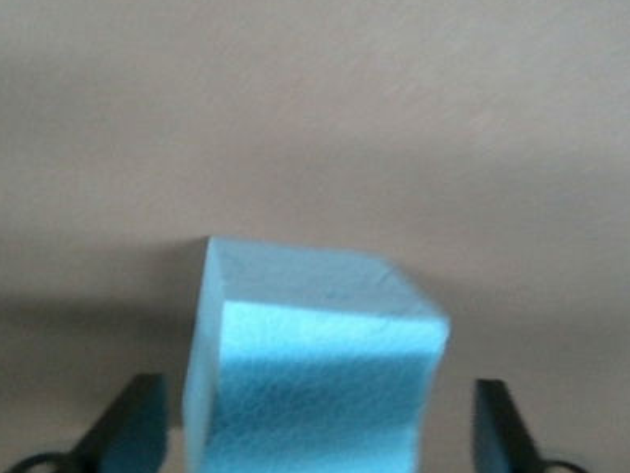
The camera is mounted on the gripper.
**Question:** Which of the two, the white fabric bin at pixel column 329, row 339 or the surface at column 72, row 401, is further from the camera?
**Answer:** The camera can't see the white fabric bin from here.

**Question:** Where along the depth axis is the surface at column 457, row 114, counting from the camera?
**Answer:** 8 in

